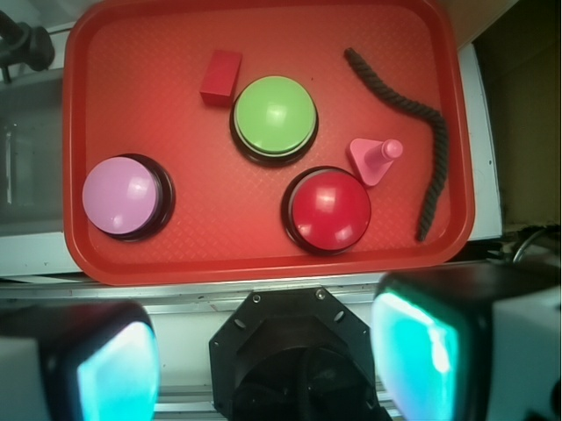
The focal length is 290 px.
[request] Between the spot at column 164, row 198 and the spot at column 425, row 165, how far is it in inches? Round it.
[reply] 10 inches.
[request] Between the spot at column 118, row 138 and the spot at column 205, row 188, how far is it in inches? Round it.
[reply] 4 inches.
[request] Between the spot at column 168, row 338 and the spot at column 46, row 136, how far is it in inches? Round it.
[reply] 10 inches.
[request] What's the depth to the spot at column 46, row 136 in inches? Round it.
[reply] 12 inches.
[request] How far is the spot at column 425, row 165 from where the picture was taken in inches? Round it.
[reply] 11 inches.
[request] For this image, determine the depth of the spot at column 164, row 198. In inches, please. Round it.
[reply] 11 inches.
[request] In this picture, how far from the camera is the spot at column 205, row 188 in inches? Round it.
[reply] 11 inches.
